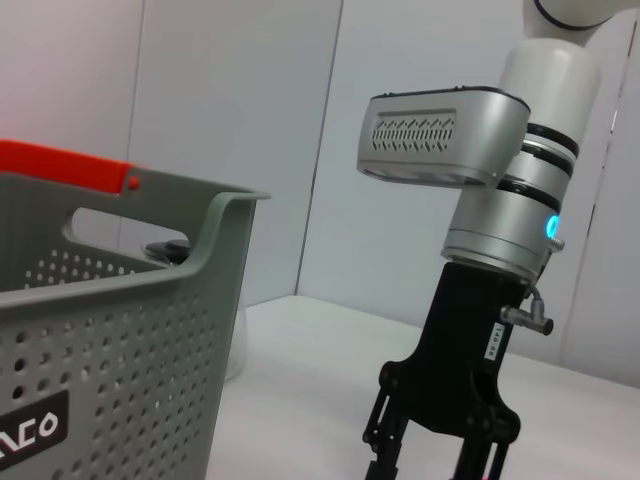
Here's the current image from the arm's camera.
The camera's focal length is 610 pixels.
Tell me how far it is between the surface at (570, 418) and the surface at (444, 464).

~8.4 in

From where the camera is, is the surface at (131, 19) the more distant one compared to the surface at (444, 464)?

yes

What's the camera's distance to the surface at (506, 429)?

~13.3 in

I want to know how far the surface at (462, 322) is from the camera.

~13.5 in

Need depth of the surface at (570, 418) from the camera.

~24.7 in

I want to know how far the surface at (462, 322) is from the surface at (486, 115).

~4.5 in

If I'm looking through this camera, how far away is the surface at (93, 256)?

~17.2 in

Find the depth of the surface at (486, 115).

~12.1 in

